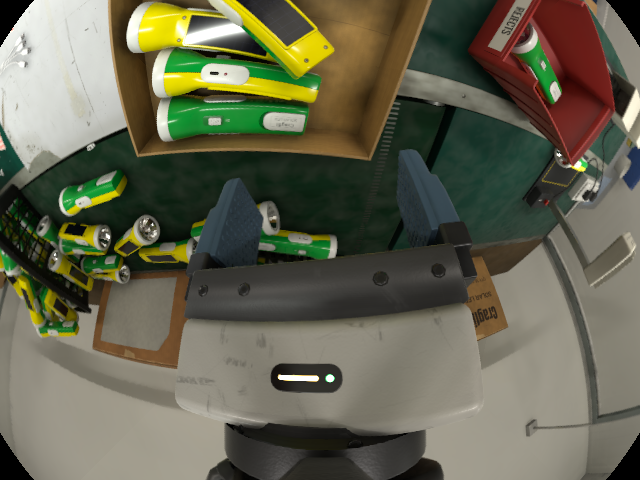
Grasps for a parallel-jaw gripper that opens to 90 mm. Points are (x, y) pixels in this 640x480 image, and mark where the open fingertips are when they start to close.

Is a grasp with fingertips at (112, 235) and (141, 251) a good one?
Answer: No

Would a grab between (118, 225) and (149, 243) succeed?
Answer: Yes

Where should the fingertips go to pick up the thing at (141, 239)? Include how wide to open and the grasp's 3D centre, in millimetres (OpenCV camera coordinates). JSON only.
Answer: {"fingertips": [[119, 225], [144, 245]], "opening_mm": 82, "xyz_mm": [-424, -9, 384]}

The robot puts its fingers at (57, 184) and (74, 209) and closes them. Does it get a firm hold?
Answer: No

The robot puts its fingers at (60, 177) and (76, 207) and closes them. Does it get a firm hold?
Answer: No

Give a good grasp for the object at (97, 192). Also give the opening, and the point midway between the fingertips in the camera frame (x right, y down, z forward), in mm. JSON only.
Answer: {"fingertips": [[86, 171], [105, 202]], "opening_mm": 81, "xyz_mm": [-401, -93, 253]}

